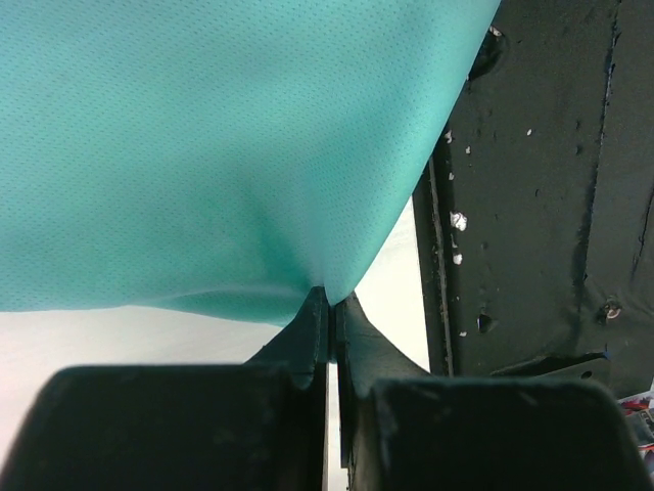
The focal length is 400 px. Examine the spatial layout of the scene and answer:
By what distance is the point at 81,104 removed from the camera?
0.393 ft

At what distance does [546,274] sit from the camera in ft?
0.60

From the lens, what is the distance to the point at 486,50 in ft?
0.45

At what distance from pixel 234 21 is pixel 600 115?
137 millimetres

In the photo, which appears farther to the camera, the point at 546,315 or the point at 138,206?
the point at 546,315

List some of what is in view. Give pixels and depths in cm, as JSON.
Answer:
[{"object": "teal t-shirt", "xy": [204, 153], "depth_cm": 13.0}]

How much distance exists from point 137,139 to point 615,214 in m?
0.19

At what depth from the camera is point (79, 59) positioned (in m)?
0.12

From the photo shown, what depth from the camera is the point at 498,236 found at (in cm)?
17.2

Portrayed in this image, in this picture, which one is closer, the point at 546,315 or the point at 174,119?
the point at 174,119

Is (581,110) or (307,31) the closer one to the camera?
(307,31)

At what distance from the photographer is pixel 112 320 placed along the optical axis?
16.2 centimetres

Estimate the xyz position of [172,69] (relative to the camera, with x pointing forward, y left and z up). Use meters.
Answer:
(0.118, 0.048, 0.053)

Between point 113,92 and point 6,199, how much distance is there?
1.99 inches

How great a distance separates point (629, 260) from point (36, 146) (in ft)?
0.80

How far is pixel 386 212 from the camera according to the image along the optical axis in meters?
0.12

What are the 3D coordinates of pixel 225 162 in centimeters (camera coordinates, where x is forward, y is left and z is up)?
(13.2, 3.5, 2.8)

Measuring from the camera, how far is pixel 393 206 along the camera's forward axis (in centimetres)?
12.4
